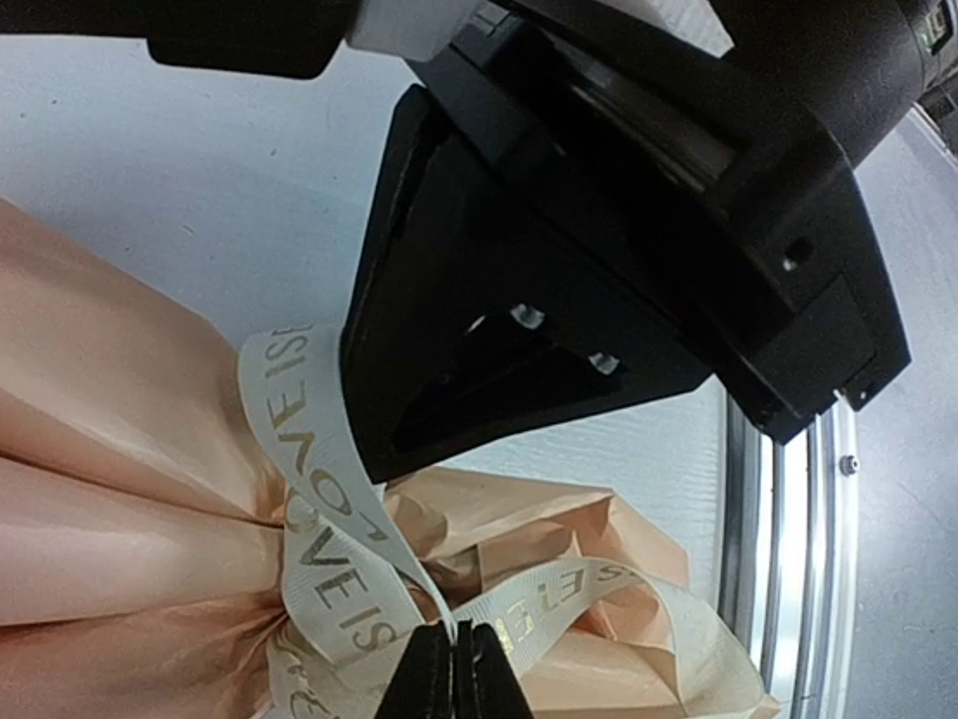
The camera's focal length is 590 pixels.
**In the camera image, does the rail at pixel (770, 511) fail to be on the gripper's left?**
yes

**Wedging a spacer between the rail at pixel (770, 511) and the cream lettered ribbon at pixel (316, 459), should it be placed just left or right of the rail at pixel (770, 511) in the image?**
left

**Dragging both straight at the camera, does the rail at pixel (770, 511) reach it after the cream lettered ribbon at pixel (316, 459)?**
yes

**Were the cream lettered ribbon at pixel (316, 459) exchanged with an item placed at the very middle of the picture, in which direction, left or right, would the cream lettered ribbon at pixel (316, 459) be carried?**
right

